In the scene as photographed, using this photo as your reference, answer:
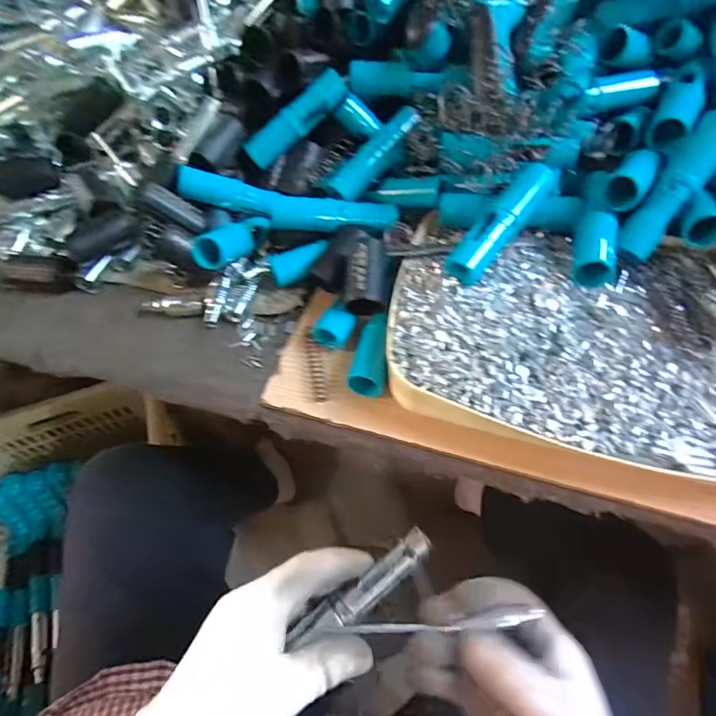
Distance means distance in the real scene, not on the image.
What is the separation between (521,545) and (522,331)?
15.63 inches

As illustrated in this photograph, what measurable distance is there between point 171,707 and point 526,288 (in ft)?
1.156

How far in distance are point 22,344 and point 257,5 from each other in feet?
1.469

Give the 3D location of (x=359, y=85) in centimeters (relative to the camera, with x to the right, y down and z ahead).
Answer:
(0.2, -28.0, 47.5)

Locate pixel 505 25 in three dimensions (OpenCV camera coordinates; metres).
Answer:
(0.136, -0.306, 0.426)

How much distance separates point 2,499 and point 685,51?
1.113 meters

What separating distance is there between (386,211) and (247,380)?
8.28 inches

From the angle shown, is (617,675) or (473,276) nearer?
(473,276)

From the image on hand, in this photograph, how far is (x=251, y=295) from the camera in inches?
17.89

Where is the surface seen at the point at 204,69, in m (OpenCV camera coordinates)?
(-0.171, -0.322, 0.518)

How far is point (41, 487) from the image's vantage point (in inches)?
32.15

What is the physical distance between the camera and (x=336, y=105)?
18.74 inches

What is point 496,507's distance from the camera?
662 millimetres

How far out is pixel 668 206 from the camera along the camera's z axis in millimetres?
361

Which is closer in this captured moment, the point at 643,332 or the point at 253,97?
the point at 643,332

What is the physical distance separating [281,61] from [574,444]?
470 mm

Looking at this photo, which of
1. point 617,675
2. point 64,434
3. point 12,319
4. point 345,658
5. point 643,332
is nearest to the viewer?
point 345,658

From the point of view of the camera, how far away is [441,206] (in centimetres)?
43.0

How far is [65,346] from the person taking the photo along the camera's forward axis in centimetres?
44.4

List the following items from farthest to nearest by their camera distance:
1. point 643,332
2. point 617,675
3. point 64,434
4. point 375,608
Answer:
point 64,434
point 617,675
point 643,332
point 375,608

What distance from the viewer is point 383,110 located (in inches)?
19.80

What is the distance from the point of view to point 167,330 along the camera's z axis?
1.491 ft

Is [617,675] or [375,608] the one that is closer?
[375,608]
